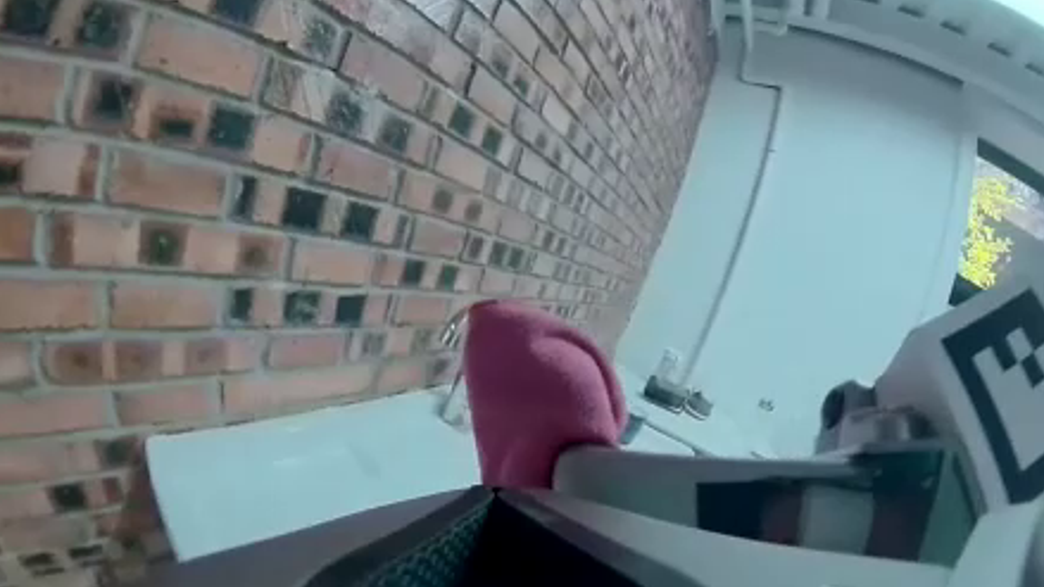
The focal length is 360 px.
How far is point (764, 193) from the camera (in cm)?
133.5
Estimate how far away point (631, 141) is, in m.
0.94
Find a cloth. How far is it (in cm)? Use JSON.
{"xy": [538, 390], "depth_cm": 15.0}
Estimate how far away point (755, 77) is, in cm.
128.5
